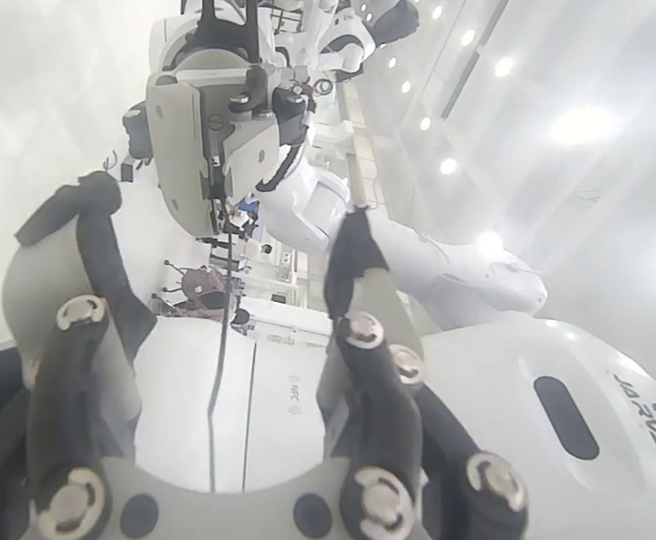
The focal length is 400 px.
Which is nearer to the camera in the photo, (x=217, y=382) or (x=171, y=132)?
(x=171, y=132)

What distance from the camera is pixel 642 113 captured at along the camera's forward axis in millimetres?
4573

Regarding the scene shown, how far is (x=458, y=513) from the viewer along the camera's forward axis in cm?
8.4

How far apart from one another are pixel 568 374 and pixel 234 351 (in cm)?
30.4

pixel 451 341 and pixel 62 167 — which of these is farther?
pixel 451 341

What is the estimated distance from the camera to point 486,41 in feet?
18.992

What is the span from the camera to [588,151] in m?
4.933

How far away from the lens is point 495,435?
1.296 ft

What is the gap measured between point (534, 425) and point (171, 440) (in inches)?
11.97

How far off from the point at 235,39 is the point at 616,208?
5.486 meters

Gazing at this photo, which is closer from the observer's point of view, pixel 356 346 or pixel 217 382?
pixel 356 346

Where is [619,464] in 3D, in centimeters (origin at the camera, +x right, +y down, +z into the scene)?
(20.3, 13.9, 37.4)

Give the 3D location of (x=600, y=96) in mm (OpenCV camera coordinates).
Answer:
(2677, -1833, 4747)

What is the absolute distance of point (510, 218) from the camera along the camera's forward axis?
19.003 feet

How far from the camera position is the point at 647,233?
4.677 m

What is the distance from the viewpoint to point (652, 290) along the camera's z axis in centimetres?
467.6

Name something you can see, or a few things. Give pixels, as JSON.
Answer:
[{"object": "zip tie", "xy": [225, 315]}]

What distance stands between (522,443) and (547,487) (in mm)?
31
